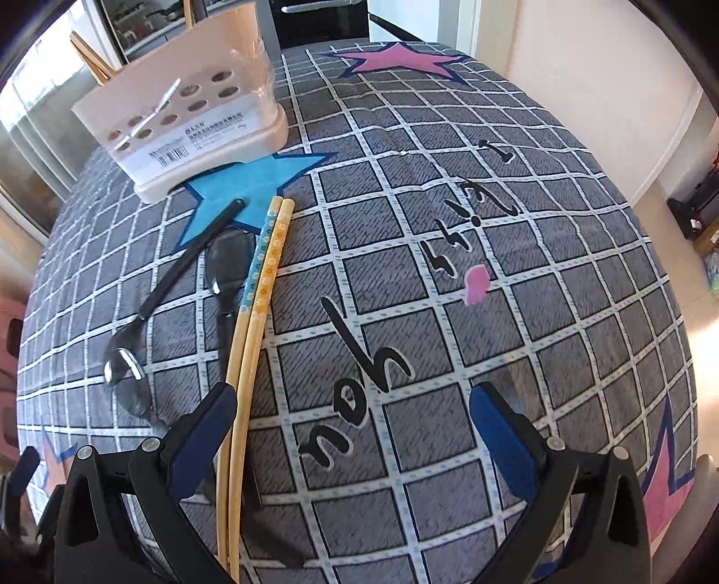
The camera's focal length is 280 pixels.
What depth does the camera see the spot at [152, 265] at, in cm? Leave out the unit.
16.3
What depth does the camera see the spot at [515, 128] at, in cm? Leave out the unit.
19.2
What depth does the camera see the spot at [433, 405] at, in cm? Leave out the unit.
11.6
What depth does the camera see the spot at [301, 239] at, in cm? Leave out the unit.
15.6
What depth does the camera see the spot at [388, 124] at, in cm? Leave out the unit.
19.6
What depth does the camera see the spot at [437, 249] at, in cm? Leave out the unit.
14.6
